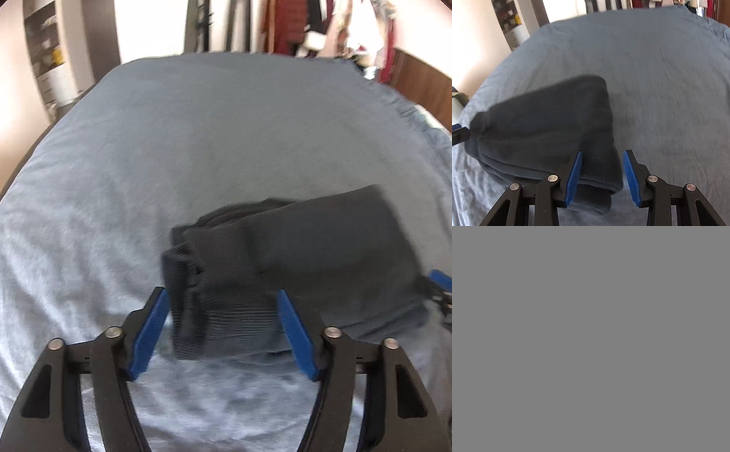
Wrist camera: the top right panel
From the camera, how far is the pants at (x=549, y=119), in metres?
Close to 0.166 m.

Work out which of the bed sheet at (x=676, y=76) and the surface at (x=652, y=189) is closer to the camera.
The surface at (x=652, y=189) is the nearer one.

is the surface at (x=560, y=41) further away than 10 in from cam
yes

